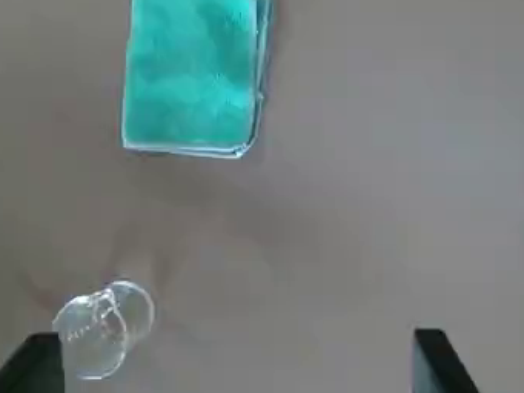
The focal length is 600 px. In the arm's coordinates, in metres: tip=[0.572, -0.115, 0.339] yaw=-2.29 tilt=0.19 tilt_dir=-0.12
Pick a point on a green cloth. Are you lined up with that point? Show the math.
Green cloth: pixel (194, 63)
Going straight down, the gripper lands at: (312, 209)
Gap right in the image ≈ -0.095 m
Gap up in the image ≈ 0.120 m
Image right, in the arm's axes = (cos(yaw), sin(yaw)) = (cos(-2.29), sin(-2.29)) = (-0.659, -0.752)
Image up, in the arm's axes = (-sin(yaw), cos(yaw)) = (0.752, -0.659)
Move = gap right · image right + gap up · image up = -0.095 · (-0.659, -0.752) + 0.120 · (0.752, -0.659) = (0.153, -0.008) m
Target = tip + move = (0.572, -0.115) + (0.153, -0.008) = (0.725, -0.123) m
Length of the move = √(0.153² + (-0.008)²) = 0.153 m
Lined up (within 0.02 m)? 0.153 ≥ 0.02, so no
